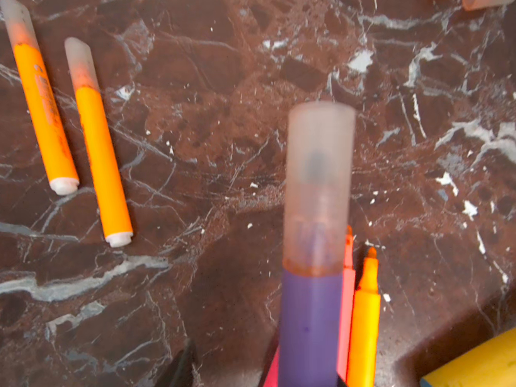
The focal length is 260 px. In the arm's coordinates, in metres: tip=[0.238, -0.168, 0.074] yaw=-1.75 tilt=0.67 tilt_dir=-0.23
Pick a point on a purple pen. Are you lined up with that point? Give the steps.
Purple pen: pixel (309, 339)
Spot straight below the gripper: (243, 329)
Gap right in the image ≈ 0.013 m
Gap up in the image ≈ 0.017 m (measured in the arm's xy plane; from this camera angle, the point appears below the landing spot)
Image right, in the arm's axes = (cos(yaw), sin(yaw)) = (cos(-1.75), sin(-1.75)) = (-0.178, -0.984)
Image up, in the arm's axes = (-sin(yaw), cos(yaw)) = (0.984, -0.178)
Move = gap right · image right + gap up · image up = 0.013 · (-0.178, -0.984) + 0.017 · (0.984, -0.178) = (0.014, -0.016) m
Target = tip + move = (0.238, -0.168) + (0.014, -0.016) = (0.252, -0.184) m
Length of the move = √(0.014² + (-0.016)²) = 0.021 m
Lined up (within 0.02 m)? 0.021 ≥ 0.02, so no
